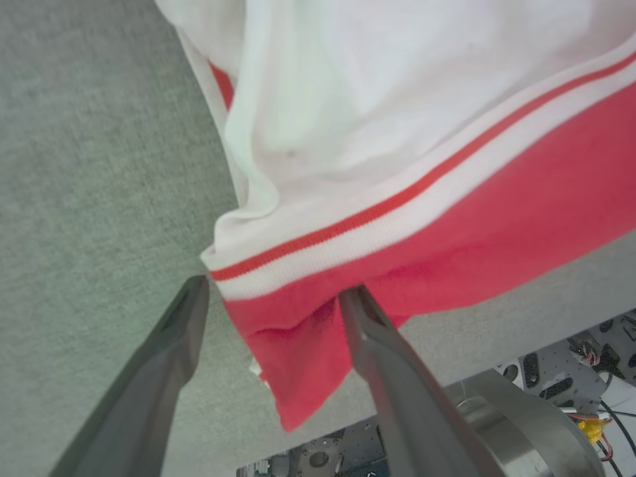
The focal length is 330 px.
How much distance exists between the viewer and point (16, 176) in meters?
0.079

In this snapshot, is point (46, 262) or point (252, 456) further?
point (252, 456)

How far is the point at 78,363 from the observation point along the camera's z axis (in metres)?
0.104

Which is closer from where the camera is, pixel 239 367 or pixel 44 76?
pixel 44 76

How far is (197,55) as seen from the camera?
77 mm

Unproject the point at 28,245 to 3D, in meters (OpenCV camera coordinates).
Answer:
(-0.086, 0.002, 0.086)

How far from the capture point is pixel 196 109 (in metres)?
0.084

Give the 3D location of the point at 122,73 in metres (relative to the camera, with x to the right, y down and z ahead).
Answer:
(-0.051, -0.043, 0.077)

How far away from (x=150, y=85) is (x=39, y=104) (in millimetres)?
30

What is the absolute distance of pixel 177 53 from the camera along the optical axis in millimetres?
79

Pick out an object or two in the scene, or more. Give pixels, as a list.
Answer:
- garment [454, 198]

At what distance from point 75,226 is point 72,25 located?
0.176 ft

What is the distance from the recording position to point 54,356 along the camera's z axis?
10.1 cm

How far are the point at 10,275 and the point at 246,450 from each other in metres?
0.119

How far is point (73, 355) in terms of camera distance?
0.337 feet

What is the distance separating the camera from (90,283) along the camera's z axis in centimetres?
9.5
